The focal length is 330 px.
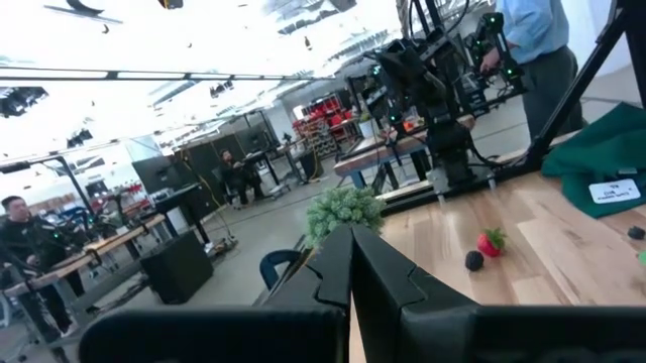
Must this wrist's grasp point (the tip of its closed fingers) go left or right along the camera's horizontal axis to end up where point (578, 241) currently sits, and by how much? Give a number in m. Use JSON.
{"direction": "right", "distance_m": 0.304}

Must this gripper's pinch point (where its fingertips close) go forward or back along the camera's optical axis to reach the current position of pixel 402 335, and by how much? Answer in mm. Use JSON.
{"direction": "back", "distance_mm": 51}

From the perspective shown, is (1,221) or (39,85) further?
(39,85)

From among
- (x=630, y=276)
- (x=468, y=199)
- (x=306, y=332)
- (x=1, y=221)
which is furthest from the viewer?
(x=1, y=221)

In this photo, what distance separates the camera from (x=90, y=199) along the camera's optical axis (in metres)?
4.044

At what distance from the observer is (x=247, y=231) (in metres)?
5.182

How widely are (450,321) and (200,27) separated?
542.6 cm

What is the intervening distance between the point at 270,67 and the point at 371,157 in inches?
172.16

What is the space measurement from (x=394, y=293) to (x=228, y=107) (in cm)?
594.9

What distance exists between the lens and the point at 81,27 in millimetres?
3911

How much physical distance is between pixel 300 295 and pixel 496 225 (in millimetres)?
538

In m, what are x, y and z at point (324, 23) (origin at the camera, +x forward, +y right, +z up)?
(4.957, -0.016, 2.451)

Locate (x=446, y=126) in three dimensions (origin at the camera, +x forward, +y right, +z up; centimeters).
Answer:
(68.3, 25.3, 12.1)

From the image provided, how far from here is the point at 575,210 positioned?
46.8cm

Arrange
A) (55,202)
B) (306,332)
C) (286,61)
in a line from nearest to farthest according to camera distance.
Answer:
(306,332)
(55,202)
(286,61)

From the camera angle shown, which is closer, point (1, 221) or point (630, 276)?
point (630, 276)

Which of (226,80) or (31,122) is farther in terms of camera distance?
(226,80)

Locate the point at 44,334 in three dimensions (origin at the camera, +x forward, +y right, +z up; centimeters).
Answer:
(314.9, -273.0, -145.8)

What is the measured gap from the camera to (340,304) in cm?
5.7

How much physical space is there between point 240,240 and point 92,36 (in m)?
3.283

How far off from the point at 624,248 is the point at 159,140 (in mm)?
5667

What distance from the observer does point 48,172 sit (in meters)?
4.123

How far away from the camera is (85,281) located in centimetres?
348.0

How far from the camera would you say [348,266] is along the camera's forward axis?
7.4 centimetres

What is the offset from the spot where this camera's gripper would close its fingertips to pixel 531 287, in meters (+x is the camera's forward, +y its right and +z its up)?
(0.251, 0.219, -0.096)

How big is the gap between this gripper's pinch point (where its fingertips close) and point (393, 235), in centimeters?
55.9

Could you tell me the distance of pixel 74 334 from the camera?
3.201m
